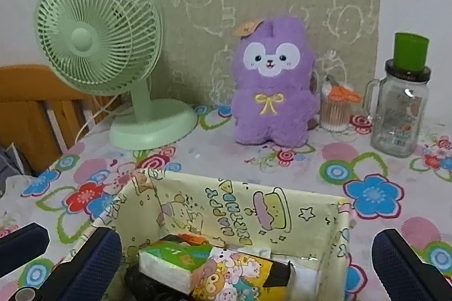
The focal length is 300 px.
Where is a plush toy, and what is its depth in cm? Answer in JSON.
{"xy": [274, 103], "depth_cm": 45.4}
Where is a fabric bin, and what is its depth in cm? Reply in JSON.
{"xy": [307, 225], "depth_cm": 25.1}
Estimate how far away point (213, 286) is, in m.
0.22
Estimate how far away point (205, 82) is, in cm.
61.0
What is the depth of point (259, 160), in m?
0.45
